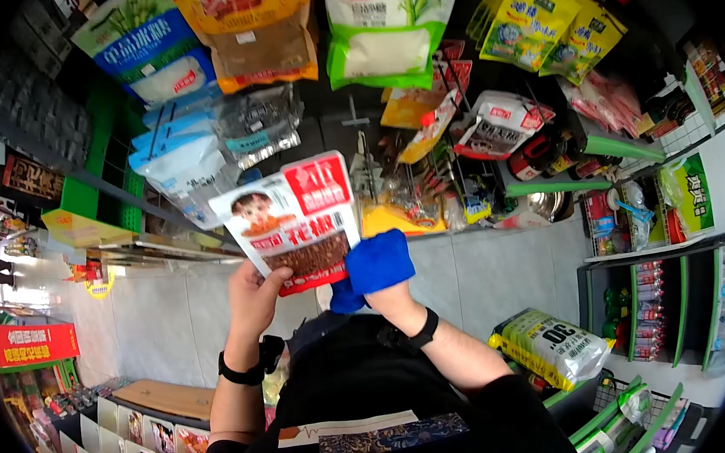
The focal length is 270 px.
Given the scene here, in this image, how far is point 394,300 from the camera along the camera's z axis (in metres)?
0.341

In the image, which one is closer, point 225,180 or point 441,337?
point 441,337

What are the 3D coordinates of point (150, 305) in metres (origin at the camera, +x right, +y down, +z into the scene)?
(-1.153, 0.444, 1.061)

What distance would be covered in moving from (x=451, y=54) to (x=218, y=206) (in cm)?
51.8

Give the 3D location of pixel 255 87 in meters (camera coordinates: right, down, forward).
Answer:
(-0.183, -0.238, 0.385)

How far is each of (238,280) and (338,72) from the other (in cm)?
27.9

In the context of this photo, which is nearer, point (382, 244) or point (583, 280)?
point (382, 244)

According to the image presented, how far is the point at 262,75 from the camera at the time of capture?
0.304 m

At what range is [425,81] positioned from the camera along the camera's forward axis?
0.328 m

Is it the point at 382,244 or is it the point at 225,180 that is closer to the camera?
the point at 382,244

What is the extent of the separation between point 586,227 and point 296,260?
6.476 ft

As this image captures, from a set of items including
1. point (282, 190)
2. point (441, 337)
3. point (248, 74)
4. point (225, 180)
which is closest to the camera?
point (282, 190)

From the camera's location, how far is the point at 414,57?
282 millimetres

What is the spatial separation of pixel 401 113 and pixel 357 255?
39.4 centimetres

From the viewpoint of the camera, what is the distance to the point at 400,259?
12.86 inches

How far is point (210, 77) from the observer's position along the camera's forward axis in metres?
0.283

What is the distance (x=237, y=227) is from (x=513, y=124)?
1.829 ft

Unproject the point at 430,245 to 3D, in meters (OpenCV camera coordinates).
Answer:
(0.366, 0.104, 1.394)

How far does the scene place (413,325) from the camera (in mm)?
349

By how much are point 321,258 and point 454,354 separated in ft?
0.775

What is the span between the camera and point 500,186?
2.369ft

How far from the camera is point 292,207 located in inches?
10.28

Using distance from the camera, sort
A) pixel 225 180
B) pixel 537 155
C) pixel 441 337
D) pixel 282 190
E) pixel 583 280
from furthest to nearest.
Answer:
1. pixel 583 280
2. pixel 537 155
3. pixel 225 180
4. pixel 441 337
5. pixel 282 190
